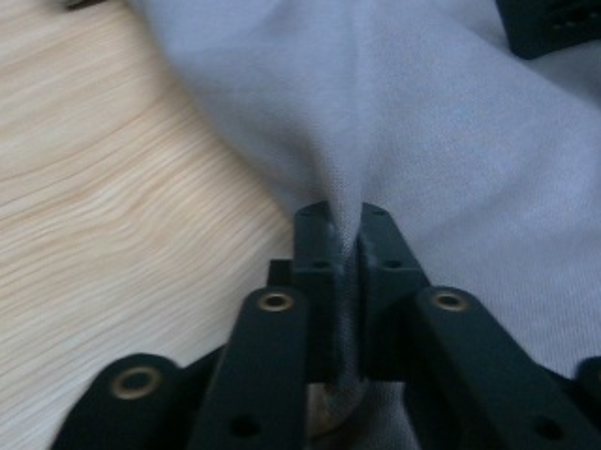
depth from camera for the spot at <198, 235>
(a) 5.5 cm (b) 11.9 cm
(b)

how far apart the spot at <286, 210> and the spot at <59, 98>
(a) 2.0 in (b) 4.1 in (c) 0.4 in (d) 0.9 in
(b)

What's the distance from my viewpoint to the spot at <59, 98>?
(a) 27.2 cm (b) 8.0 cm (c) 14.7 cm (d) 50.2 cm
(c)

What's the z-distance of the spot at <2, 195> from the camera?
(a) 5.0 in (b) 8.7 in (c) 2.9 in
(a)

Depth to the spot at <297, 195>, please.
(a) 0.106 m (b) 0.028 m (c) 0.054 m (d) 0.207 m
(a)

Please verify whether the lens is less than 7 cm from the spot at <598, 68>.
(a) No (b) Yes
(a)

